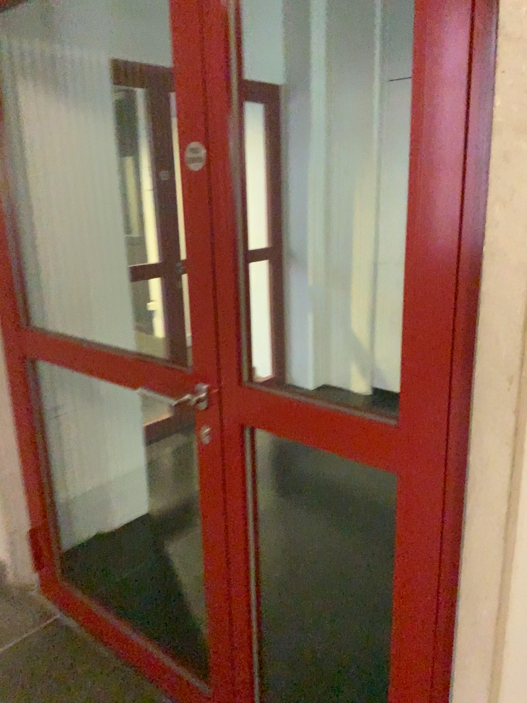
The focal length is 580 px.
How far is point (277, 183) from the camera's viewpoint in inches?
164

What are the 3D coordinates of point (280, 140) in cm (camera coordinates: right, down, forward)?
(12, -143, 411)

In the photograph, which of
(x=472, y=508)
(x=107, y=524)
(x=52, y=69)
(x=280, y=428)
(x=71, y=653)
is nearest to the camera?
(x=472, y=508)

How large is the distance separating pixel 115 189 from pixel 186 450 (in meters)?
1.50

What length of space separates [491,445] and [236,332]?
0.61 m

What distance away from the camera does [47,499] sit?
7.07 feet

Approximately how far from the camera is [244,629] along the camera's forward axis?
1.57 metres

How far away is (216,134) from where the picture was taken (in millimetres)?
1173

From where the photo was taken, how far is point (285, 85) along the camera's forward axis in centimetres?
399

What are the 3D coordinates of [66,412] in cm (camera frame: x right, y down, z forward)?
(-84, 29, 249)

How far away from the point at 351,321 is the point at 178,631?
2671mm

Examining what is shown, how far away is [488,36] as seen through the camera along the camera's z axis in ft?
2.68

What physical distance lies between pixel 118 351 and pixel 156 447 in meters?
1.50

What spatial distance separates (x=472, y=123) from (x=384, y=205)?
10.3 ft

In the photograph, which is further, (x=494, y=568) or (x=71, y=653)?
(x=71, y=653)

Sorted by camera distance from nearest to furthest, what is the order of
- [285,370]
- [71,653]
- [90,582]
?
[71,653] → [90,582] → [285,370]

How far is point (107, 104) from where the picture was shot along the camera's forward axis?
240cm

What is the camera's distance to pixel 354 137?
12.9 feet

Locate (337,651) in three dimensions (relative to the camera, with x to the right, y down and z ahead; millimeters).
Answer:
(256, 1045, 1986)

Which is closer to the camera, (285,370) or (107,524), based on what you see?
(107,524)

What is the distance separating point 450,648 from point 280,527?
1708 millimetres

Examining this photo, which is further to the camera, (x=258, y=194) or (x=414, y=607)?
(x=258, y=194)

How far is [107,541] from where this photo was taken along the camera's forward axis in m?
2.64
